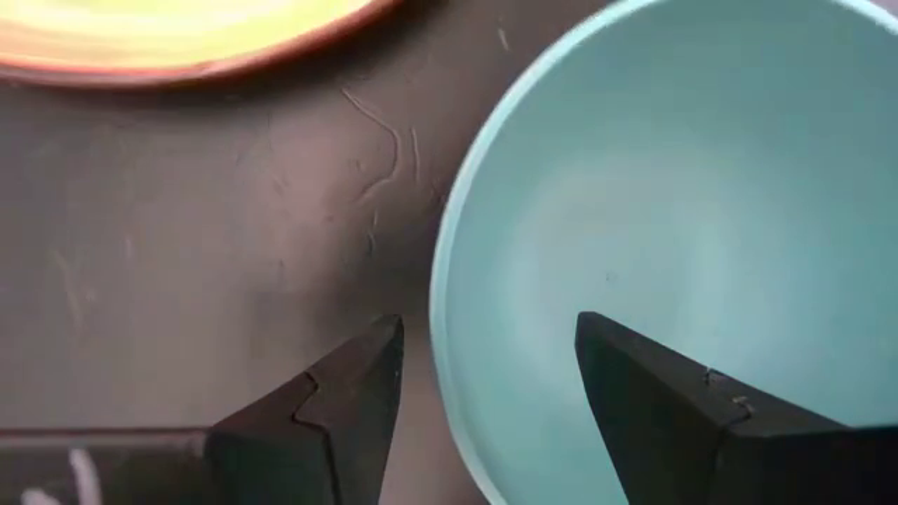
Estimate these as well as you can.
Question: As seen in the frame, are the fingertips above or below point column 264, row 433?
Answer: Above

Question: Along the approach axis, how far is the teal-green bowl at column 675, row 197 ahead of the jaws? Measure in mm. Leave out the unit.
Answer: 57

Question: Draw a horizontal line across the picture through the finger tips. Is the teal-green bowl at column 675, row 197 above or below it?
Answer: Above

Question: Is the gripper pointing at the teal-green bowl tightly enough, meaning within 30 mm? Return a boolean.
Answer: False

